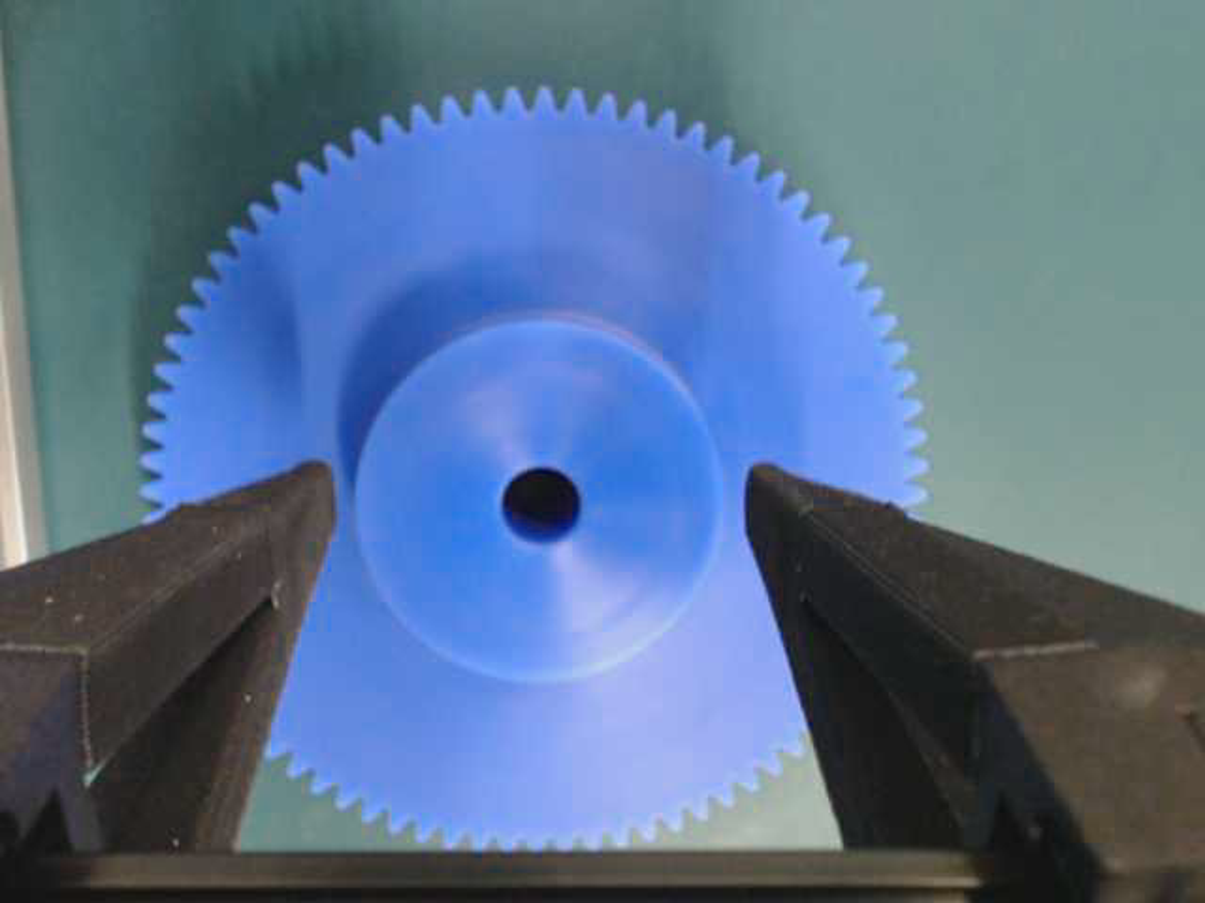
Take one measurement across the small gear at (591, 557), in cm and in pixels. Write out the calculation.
True size ≈ 11.7 cm
Opposite edges: (382, 123), (709, 801)
Apparent size = √((709 − 382)² + (801 − 123)²) = 753 px
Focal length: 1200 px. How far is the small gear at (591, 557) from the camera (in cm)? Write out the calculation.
Depth = focal length × true size ÷ apparent size = 1200 × 11.7 ÷ 753 = 18.6 cm
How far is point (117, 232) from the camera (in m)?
0.183
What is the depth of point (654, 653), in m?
0.188
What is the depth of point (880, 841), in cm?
12.4
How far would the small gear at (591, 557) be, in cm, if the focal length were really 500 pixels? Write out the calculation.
Depth = focal length × true size ÷ apparent size = 500 × 11.7 ÷ 753 = 7.8 cm
